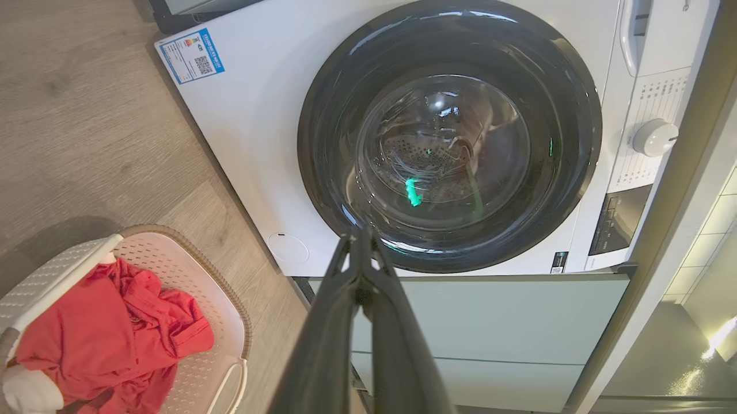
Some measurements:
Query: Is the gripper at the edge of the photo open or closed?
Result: It appears closed.
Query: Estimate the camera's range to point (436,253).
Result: 58.6 cm.
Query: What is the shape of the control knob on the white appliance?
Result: Round.
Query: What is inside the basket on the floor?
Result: Red fabric and a white item are in the basket.
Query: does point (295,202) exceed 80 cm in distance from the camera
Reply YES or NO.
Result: NO.
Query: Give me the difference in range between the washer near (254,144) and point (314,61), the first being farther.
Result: 11.7 cm farther.
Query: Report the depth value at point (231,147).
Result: Maybe 57.1 cm.
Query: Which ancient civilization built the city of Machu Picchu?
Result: The Inca civilization.
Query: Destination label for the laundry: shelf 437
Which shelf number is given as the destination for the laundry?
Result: The laundry should go to shelf 437.
